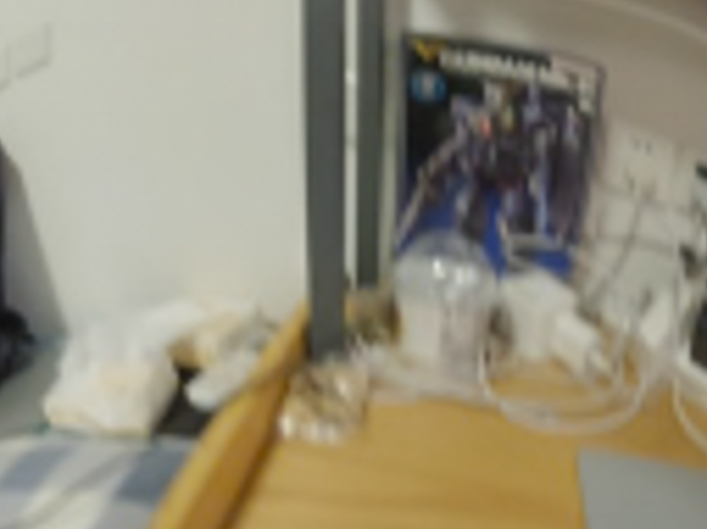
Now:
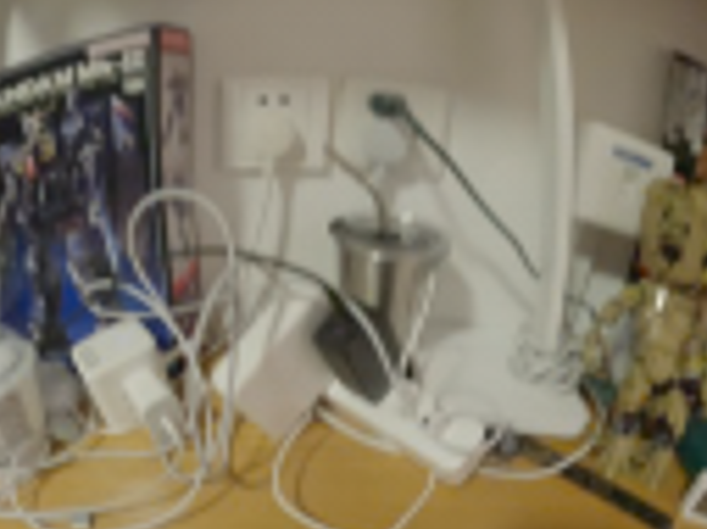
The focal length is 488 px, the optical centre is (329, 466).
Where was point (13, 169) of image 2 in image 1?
[468, 123]
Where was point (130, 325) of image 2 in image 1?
[545, 279]
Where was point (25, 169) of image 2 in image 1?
[480, 127]
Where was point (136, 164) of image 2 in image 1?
[576, 163]
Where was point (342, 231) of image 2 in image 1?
[685, 254]
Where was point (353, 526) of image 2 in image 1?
out of view
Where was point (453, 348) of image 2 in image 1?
out of view
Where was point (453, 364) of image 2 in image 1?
out of view
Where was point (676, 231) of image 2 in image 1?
out of view
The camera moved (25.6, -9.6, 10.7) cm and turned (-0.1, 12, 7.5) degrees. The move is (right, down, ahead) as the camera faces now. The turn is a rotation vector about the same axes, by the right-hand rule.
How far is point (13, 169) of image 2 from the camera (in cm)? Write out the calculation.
Match in image 1: (468, 123)
Lens distortion: too large to triangulate
Estimated depth ≈ 26.2 cm
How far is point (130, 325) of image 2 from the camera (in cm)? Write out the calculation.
Match in image 1: (545, 279)
Lens distortion: too large to triangulate
Estimated depth ≈ 35.5 cm
